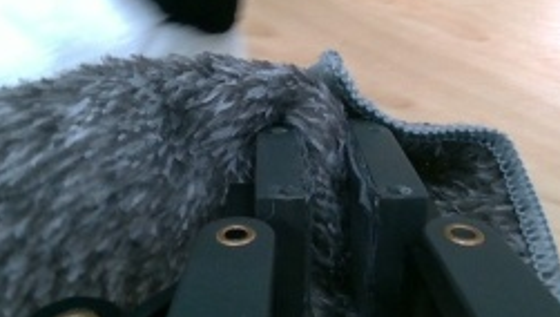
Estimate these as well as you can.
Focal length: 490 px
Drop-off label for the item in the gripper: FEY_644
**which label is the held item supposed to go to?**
It should go to FEY_644.

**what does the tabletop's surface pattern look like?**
light wood grain

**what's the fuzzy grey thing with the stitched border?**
It's a piece of plush cloth, like a towel or blanket.

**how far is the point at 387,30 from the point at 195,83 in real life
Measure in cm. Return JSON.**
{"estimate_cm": 18.0}

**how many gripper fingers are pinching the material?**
Two gripper fingers are pinching it.

